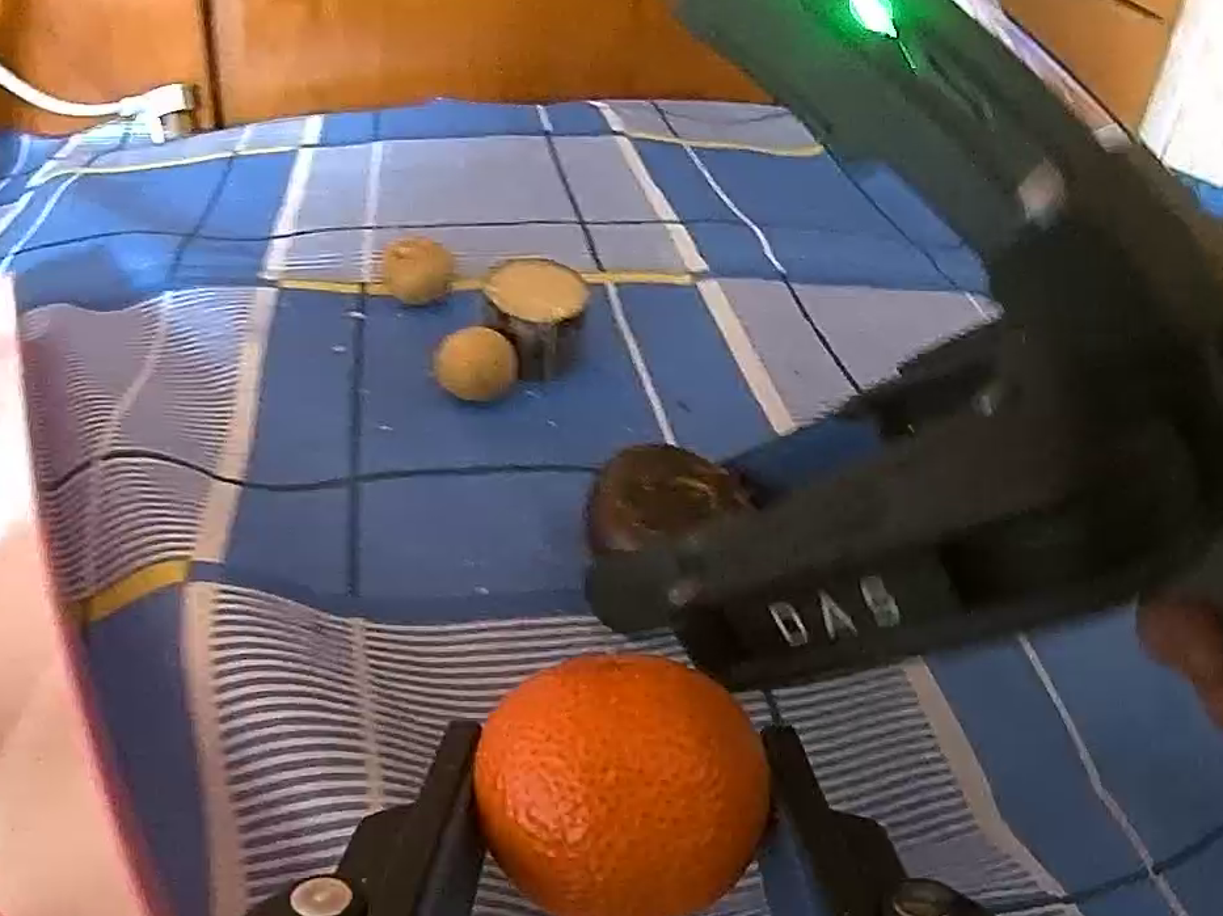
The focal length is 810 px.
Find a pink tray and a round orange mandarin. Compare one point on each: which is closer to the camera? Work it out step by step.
Pink tray: pixel (5, 617), depth ≈ 16.1 cm
Round orange mandarin: pixel (618, 793), depth ≈ 9.4 cm
Comparison: 9.4 < 16.1
Closer to the camera: round orange mandarin
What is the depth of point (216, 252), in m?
0.285
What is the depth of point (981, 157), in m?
0.078
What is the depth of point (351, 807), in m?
0.139
